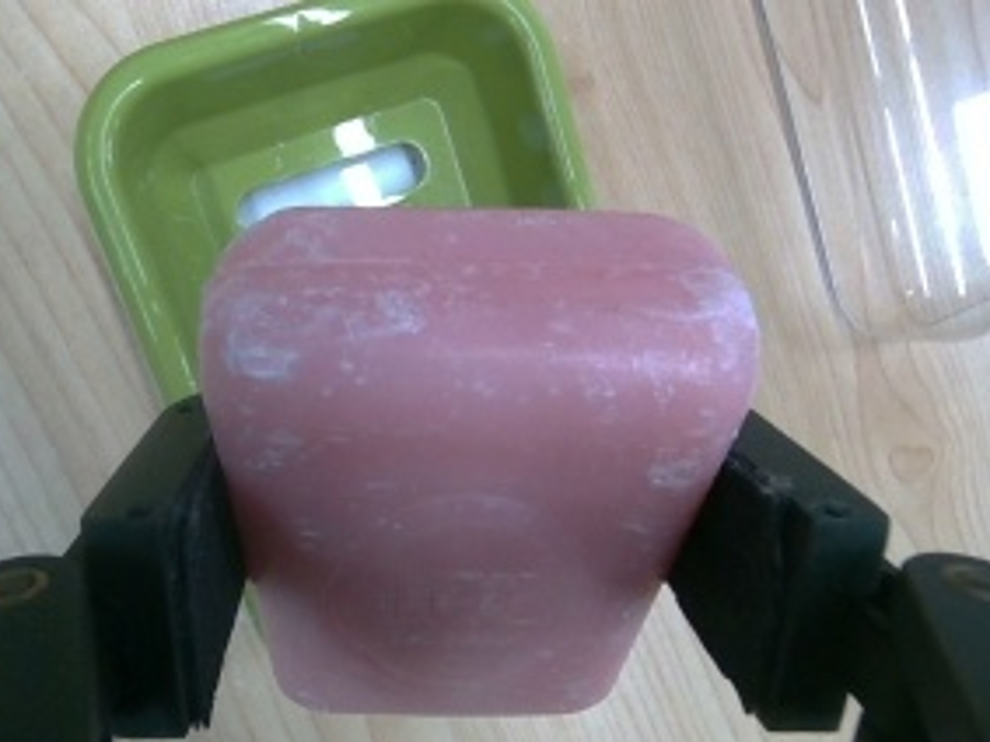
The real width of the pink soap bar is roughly 2 inches.
